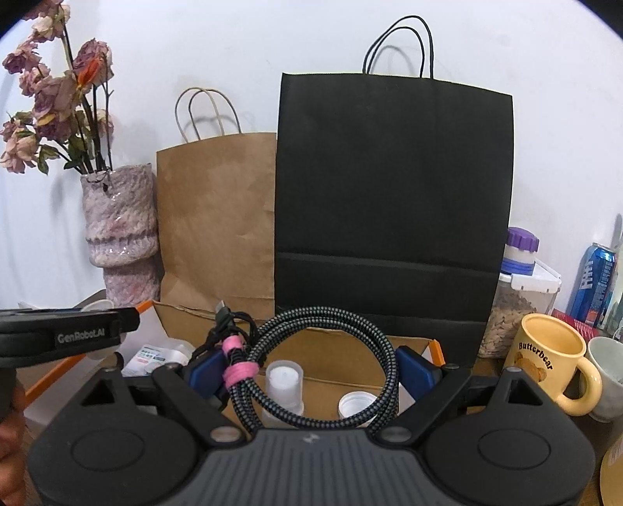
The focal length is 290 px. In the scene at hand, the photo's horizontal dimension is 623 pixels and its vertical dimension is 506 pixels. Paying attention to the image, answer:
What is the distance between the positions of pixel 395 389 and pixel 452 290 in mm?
209

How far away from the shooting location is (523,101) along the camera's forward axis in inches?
10.86

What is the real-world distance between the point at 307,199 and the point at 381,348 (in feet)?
0.64

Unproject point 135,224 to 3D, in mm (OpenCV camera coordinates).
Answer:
(-261, -84, 364)

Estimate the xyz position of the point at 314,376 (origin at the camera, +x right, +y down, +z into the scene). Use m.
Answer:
(0.002, 0.104, 0.304)

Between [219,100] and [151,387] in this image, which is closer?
[151,387]

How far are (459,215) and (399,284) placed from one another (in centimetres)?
9.8

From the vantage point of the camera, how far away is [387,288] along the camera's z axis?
0.996 feet

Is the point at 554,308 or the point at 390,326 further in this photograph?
the point at 554,308

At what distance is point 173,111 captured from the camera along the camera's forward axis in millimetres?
376

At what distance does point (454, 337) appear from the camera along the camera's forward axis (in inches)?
12.11

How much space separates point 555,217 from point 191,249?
56.3cm

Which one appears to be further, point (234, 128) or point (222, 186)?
point (234, 128)

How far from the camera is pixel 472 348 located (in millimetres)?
308

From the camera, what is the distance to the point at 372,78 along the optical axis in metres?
0.23

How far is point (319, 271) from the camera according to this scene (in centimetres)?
31.2

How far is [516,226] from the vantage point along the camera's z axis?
0.35 meters

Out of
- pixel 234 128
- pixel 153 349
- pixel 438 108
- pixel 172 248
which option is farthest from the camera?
pixel 172 248

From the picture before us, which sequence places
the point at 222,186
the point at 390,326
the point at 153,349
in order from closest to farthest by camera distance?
1. the point at 153,349
2. the point at 390,326
3. the point at 222,186

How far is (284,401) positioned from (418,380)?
0.197ft

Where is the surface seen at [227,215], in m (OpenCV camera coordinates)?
(-0.110, -0.084, 0.355)

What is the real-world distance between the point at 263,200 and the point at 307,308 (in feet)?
0.78

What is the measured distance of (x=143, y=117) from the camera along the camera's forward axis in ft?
1.26
